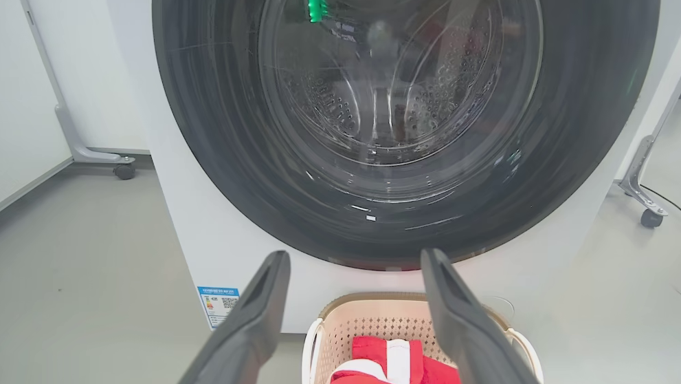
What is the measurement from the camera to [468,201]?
0.39 m

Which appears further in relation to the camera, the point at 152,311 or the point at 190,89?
the point at 152,311

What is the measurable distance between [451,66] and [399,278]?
0.29 m

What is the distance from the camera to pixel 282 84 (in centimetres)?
39.4

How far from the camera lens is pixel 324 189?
16.40 inches

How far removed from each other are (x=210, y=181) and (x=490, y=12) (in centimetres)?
36.6

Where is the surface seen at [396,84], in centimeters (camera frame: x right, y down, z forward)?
(6.5, -12.4, 39.9)

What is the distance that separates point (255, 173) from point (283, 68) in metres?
0.12

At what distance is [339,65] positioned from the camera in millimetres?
396

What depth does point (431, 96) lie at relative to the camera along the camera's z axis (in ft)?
1.31

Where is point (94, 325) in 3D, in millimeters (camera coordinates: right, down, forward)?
(-366, 197, 484)

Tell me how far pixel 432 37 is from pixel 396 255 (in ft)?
0.83

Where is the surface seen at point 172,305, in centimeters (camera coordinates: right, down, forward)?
(-27.5, 18.6, 54.2)

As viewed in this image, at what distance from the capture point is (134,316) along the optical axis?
509 millimetres

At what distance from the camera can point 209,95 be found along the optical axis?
362 mm

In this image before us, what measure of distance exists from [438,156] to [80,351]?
1.810ft

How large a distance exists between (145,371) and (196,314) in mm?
111

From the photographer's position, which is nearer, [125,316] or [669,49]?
[669,49]

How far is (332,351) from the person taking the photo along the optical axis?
442mm

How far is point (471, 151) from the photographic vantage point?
15.92 inches
